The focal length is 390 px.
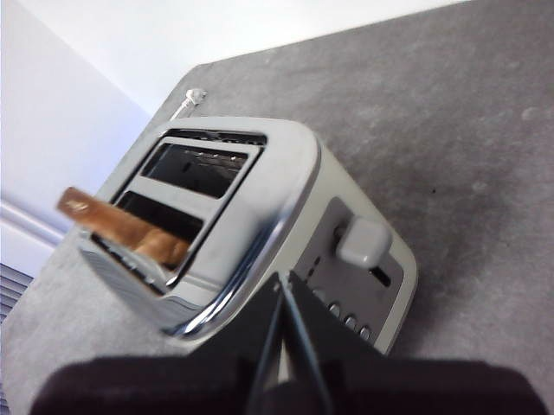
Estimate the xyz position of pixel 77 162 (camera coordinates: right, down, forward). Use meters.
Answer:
(-0.663, -0.142, 1.261)

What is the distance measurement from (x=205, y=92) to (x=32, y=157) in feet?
2.19

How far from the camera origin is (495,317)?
28.4cm

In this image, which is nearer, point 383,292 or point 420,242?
point 383,292

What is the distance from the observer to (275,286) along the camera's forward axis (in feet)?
0.38

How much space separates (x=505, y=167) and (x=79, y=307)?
661 mm

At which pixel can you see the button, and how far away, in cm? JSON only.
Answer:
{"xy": [361, 243], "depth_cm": 22.0}

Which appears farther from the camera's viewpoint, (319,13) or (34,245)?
(34,245)

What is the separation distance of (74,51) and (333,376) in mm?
1388

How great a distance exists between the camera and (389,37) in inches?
22.07

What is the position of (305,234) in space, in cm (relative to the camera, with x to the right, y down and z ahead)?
(1.2, 1.6, 21.6)

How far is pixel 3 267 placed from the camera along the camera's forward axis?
4.044 feet

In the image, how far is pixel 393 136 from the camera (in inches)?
17.60

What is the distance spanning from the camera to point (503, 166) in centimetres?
34.5

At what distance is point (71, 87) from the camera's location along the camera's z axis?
3.868 feet

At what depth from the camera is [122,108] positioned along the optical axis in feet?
4.23

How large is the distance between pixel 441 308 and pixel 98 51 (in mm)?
1223

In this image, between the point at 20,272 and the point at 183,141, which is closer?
the point at 183,141
